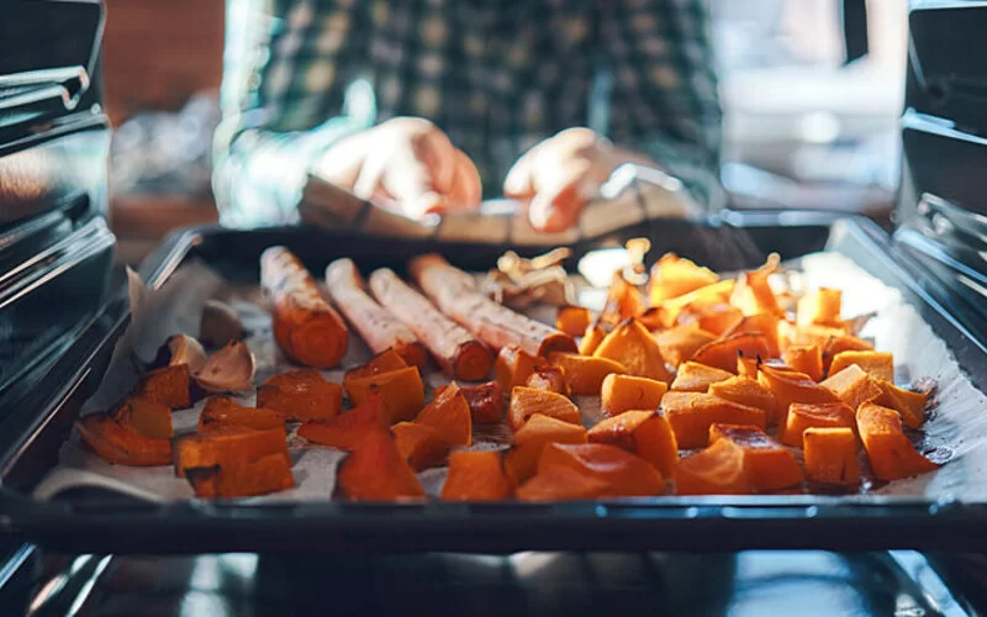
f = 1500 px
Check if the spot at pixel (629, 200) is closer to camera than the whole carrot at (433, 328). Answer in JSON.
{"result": false}
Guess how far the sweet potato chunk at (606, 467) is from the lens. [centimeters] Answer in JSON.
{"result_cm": 64.6}
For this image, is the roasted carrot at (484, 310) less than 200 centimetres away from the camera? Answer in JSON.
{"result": true}
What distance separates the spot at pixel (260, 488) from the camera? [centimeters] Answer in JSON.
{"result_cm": 66.4}
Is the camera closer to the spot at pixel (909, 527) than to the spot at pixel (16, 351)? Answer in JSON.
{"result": true}
